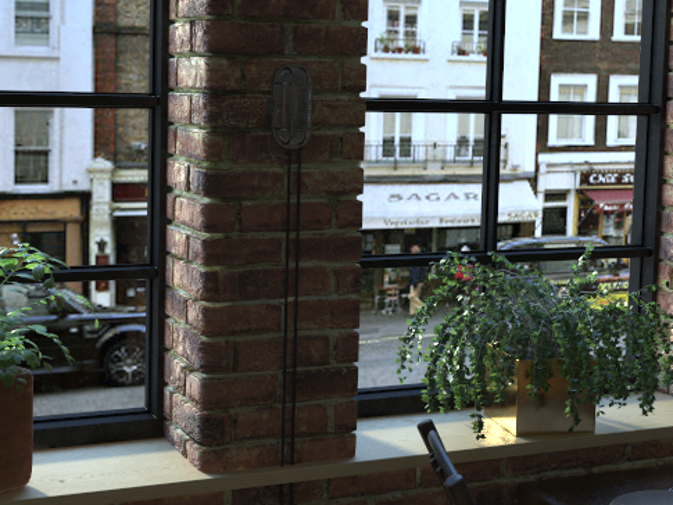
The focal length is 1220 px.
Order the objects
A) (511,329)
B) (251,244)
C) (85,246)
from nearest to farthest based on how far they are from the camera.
(251,244)
(85,246)
(511,329)

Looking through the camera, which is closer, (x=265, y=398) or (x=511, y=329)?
(x=265, y=398)

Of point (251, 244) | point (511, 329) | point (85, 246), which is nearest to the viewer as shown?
point (251, 244)

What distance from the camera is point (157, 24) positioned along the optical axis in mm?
2397

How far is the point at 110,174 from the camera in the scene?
2.41m

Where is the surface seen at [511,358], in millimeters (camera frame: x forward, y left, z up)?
(2478, -353, -213)

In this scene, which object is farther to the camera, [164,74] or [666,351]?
[666,351]

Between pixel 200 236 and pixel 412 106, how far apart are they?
2.05 feet

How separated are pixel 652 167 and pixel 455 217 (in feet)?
1.75

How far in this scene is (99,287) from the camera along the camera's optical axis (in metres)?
2.44

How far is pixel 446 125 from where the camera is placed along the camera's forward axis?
2.70 meters

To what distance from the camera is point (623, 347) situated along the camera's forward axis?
273cm

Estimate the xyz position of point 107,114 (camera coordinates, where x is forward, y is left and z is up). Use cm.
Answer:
(240, 45, 27)

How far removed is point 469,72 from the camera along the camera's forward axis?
2.71 m

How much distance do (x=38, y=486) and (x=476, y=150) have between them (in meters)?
1.20

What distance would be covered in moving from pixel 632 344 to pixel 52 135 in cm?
126

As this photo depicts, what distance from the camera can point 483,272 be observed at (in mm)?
2791

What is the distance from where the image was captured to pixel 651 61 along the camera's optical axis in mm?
2901

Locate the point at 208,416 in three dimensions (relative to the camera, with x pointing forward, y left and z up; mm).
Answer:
(2259, 233, -300)

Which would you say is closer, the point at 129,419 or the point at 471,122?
the point at 129,419

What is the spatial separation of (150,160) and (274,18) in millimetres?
422

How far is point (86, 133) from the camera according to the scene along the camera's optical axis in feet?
7.82

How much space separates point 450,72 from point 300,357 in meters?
0.77
